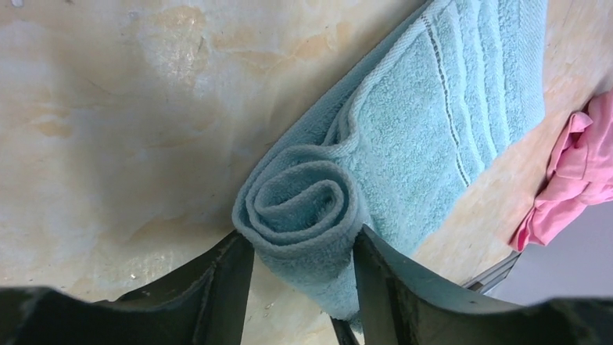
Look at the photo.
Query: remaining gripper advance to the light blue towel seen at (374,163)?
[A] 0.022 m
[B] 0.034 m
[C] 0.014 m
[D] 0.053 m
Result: [B] 0.034 m
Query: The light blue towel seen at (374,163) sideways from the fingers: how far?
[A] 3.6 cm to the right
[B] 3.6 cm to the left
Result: [A] 3.6 cm to the right
